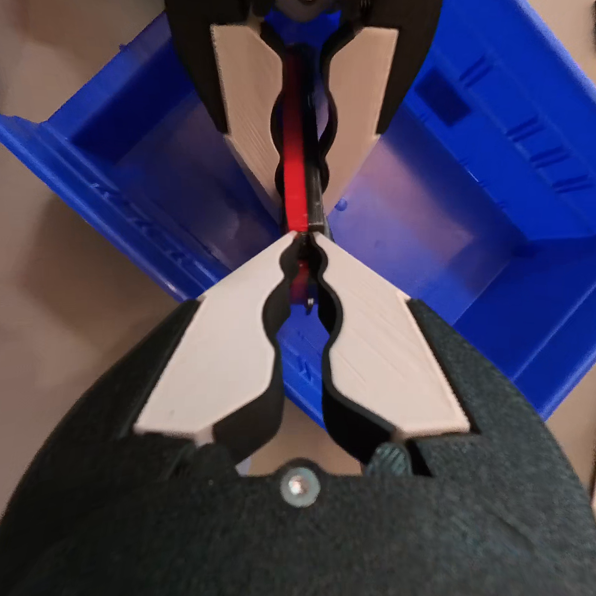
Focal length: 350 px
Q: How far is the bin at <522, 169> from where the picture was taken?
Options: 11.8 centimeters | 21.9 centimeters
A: 21.9 centimeters
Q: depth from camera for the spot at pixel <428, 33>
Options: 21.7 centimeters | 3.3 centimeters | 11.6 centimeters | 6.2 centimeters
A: 11.6 centimeters
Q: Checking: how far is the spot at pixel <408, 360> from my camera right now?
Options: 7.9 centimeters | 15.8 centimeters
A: 7.9 centimeters
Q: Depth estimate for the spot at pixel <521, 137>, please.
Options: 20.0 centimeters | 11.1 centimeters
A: 20.0 centimeters
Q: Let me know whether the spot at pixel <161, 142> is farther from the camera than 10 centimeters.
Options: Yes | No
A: Yes
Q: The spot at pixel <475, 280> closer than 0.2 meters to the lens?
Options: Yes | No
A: No
